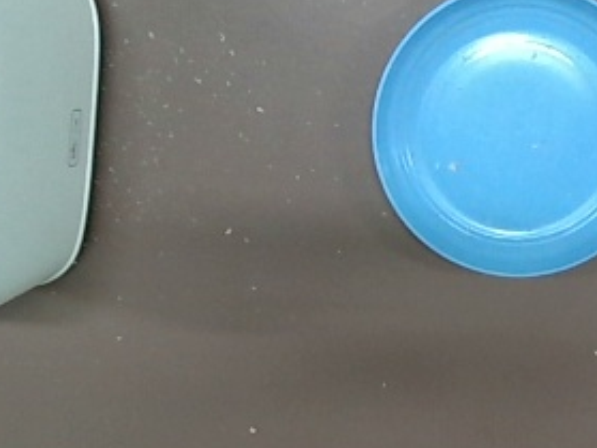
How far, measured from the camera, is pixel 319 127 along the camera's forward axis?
58.8 cm

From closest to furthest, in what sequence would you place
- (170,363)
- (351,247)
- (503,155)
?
(503,155) → (351,247) → (170,363)

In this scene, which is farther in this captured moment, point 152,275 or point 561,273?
point 152,275

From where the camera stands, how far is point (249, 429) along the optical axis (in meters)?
0.645

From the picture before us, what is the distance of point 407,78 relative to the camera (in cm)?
55.7

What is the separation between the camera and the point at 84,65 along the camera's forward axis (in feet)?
1.880

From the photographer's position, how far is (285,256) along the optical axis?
61.2 centimetres

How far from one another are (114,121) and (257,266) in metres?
0.141

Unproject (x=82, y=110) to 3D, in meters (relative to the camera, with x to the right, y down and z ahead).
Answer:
(-0.138, -0.074, 0.580)

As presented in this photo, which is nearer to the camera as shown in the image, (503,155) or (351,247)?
(503,155)

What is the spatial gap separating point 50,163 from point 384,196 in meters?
0.216

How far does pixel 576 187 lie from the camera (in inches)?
21.85

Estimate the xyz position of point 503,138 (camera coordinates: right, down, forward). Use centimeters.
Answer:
(14.2, -5.9, 55.9)

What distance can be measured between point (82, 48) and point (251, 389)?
10.49 inches

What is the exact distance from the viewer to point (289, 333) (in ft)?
2.046

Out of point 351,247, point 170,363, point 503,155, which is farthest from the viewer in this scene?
point 170,363

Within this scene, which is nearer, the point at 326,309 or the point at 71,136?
the point at 71,136

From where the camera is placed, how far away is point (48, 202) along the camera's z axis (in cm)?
55.6

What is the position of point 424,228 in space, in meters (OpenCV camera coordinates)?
(0.088, 0.003, 0.572)

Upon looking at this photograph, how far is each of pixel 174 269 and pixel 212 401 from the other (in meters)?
0.105

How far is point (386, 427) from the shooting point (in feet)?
2.053

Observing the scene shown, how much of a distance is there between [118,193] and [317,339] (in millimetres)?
176

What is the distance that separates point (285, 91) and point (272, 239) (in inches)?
4.16
